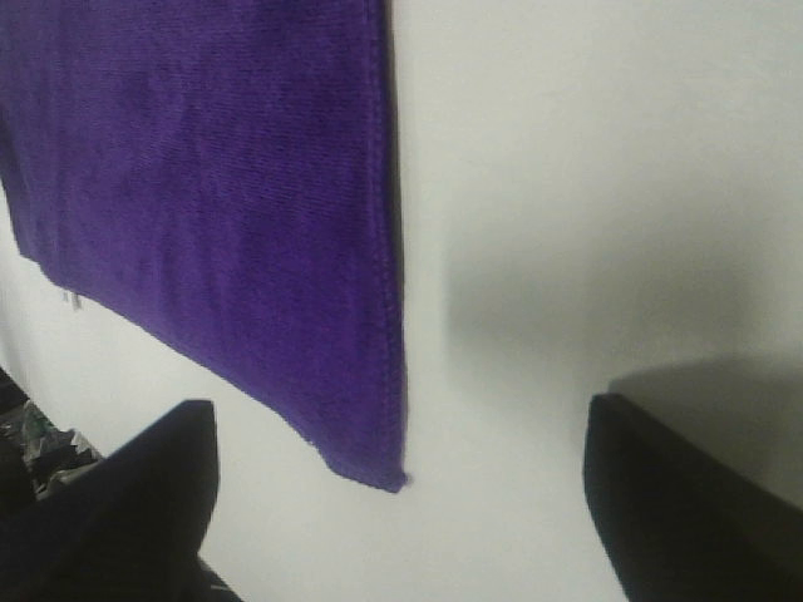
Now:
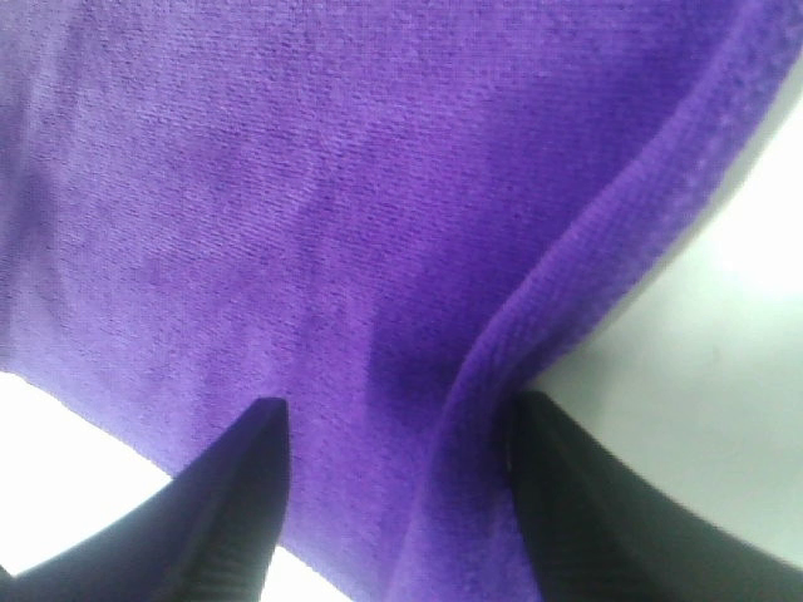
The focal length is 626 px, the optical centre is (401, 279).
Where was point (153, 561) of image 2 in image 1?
on the gripper
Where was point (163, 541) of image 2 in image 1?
on the gripper
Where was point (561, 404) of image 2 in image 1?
moved
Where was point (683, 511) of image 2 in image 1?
on the gripper
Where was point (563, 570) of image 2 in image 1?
on the gripper
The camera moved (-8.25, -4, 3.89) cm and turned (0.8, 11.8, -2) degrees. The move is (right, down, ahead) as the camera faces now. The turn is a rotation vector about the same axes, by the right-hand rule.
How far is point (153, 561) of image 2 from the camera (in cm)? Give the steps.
Match in image 1: it moves with the camera, so can't triangulate
Depth by eye ≈ 6.8 cm
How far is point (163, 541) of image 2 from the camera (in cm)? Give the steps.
Match in image 1: it moves with the camera, so can't triangulate
Depth by eye ≈ 7.2 cm
